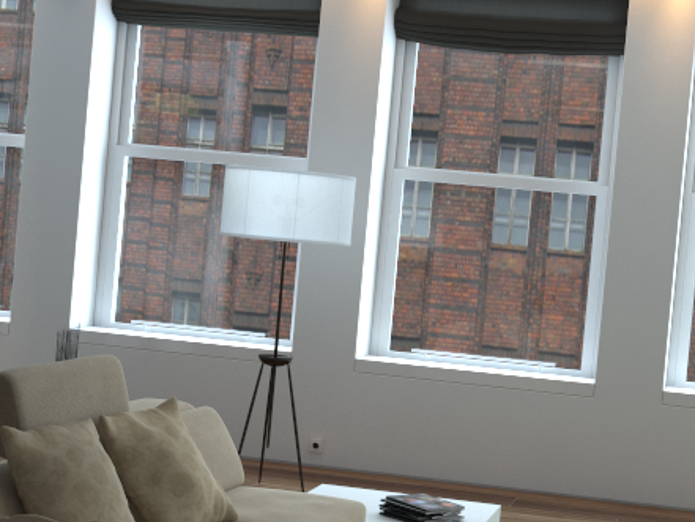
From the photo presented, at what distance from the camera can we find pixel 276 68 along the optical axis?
8.93 m

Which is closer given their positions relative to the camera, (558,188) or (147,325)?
(558,188)

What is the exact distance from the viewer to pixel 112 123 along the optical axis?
30.1ft

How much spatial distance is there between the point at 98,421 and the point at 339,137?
4019mm

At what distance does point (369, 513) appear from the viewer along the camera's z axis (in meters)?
6.33

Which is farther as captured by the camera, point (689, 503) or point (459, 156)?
point (459, 156)

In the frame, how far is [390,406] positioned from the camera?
836cm

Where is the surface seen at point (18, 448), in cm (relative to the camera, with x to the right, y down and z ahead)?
(-93, 53, 410)

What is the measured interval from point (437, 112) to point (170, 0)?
1844 mm

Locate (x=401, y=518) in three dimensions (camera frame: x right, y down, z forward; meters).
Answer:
(0.24, 1.14, 6.22)

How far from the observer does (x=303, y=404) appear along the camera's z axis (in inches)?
335

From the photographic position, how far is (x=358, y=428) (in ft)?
27.6

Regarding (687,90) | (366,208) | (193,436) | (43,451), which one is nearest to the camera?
(43,451)

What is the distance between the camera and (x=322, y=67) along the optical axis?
8.47 meters

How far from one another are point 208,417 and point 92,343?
3355 millimetres

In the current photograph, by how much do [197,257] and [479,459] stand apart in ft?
7.38

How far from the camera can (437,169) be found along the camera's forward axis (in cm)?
865

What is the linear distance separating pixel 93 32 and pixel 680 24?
3589 mm

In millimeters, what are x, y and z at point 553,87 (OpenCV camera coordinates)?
(1260, -1061, 8466)

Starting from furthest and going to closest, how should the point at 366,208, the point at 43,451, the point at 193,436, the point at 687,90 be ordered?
the point at 366,208
the point at 687,90
the point at 193,436
the point at 43,451

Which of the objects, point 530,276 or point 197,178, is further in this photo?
point 197,178

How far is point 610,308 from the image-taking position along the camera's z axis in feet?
26.3

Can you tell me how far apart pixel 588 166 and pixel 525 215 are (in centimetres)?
49
